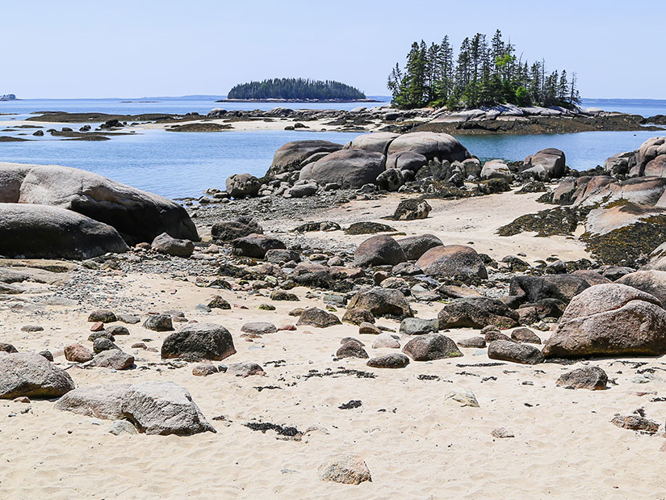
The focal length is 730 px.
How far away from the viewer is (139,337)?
10.6 metres

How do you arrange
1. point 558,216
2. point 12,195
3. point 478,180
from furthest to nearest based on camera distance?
point 478,180 > point 558,216 > point 12,195

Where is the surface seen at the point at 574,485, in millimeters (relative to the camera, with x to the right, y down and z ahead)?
(2010, 1963, 5925)

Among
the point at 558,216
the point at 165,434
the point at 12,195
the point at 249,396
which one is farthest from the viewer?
the point at 558,216

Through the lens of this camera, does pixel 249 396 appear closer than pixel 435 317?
Yes

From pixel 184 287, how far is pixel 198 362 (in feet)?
17.5

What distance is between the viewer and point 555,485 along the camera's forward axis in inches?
235

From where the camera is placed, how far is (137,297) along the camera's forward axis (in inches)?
525

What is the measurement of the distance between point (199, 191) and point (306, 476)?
29.8 metres

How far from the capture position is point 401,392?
27.3 ft

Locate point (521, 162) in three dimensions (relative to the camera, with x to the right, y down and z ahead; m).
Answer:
(9.74, -4.49, 37.11)

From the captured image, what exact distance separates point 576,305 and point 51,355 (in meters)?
7.10

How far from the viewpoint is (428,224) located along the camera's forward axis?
79.8ft

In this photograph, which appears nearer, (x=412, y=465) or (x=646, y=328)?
(x=412, y=465)

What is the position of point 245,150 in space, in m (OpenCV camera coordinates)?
(-7.09, -8.10, 59.78)

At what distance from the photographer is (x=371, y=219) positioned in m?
26.1

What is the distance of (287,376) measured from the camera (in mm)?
8944

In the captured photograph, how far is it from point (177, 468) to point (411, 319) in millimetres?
5946

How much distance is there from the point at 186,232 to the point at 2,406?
43.7 ft

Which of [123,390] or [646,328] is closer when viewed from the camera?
[123,390]

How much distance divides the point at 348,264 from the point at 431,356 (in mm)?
8380

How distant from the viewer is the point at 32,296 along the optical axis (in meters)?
12.6

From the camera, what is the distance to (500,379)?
8.80m
